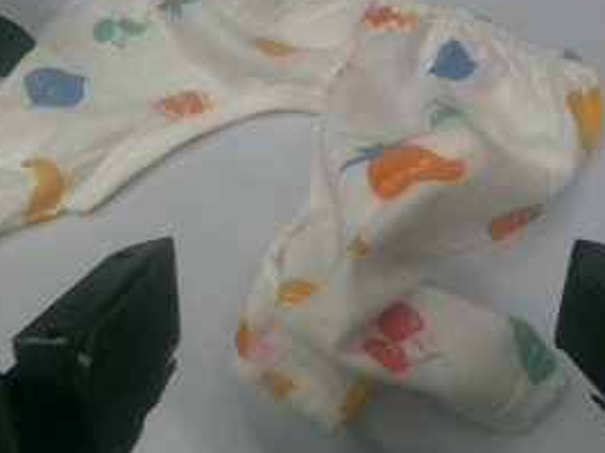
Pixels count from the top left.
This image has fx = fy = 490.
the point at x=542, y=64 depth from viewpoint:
21.7 cm
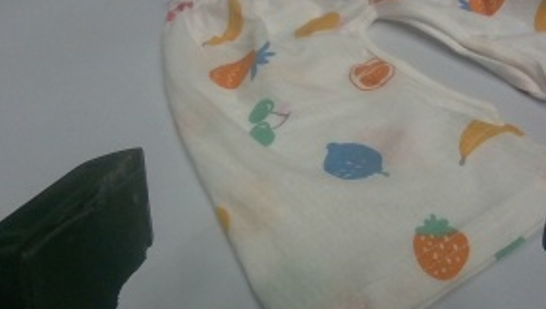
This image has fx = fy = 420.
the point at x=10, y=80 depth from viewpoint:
26.4 cm
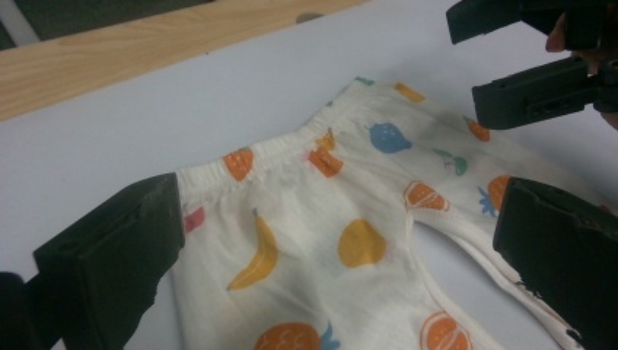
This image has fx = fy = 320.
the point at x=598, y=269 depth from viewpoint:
6.1 cm
